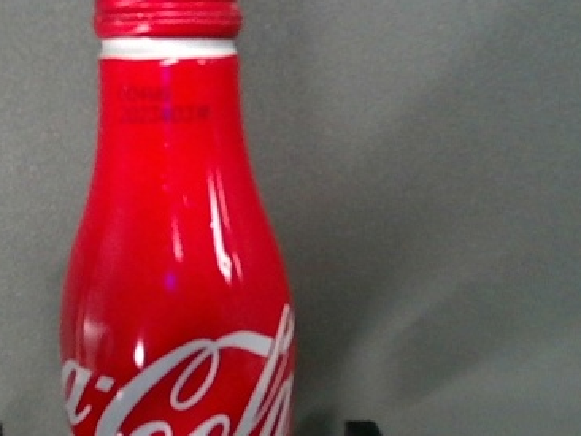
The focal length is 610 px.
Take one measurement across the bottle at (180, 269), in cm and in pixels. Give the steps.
Actual span ≈ 4.2 cm
Endpoints: (69, 269), (283, 269)
Span in pixels = 283 - 69 = 214 px
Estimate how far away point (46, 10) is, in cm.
14.0
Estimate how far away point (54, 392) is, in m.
0.167
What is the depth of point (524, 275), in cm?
15.5
